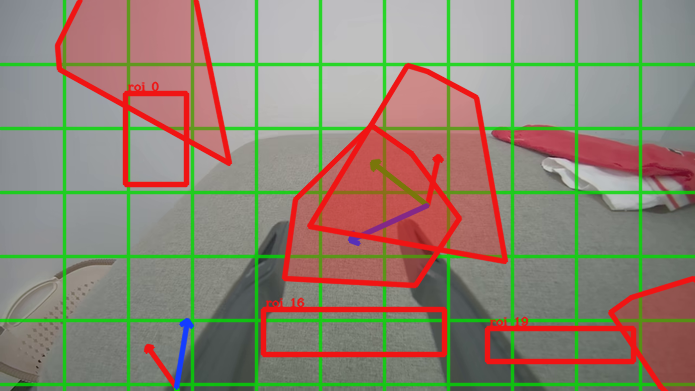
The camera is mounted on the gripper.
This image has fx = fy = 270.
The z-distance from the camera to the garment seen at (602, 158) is 32.8 centimetres.
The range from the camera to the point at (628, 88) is 60.0 centimetres.
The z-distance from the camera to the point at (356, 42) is 61.5 centimetres.
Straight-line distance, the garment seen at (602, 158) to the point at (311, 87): 58.3 centimetres.
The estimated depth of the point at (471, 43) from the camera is 59.3 centimetres.
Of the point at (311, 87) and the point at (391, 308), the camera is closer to the point at (391, 308).
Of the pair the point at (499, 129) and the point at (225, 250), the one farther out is the point at (499, 129).
